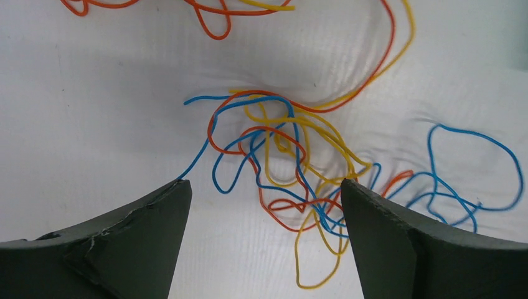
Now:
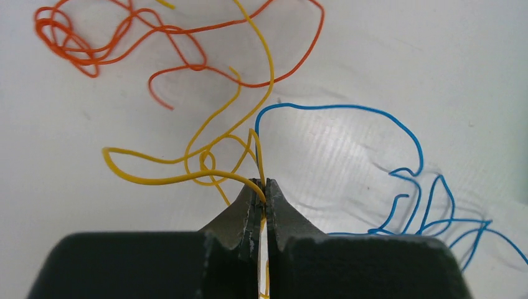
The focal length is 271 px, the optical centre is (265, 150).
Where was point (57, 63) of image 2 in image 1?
out of view
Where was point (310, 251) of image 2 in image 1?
on the gripper
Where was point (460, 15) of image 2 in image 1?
out of view
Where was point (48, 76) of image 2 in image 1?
out of view
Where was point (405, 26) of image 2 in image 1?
out of view
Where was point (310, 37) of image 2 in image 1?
out of view
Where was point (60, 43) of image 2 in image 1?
out of view
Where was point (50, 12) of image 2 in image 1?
out of view
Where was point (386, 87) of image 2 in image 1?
out of view
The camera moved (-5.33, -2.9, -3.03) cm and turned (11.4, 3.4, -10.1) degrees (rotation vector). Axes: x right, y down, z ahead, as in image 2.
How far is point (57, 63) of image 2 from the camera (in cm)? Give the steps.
Match in image 1: out of view, so can't triangulate
Estimated depth ~ 17.6 cm
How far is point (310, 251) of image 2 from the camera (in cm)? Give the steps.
Match in image 1: it moves with the camera, so can't triangulate
Estimated depth ~ 3.1 cm
